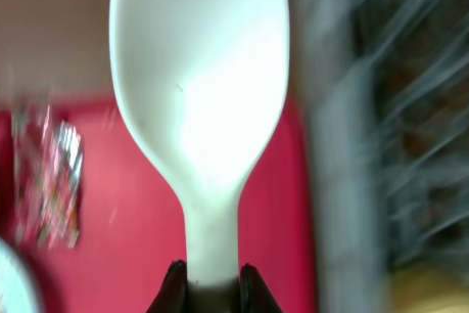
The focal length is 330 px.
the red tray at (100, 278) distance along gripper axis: 14.6cm.
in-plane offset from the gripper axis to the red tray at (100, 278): Left: 9.8cm / down: 14.1cm.
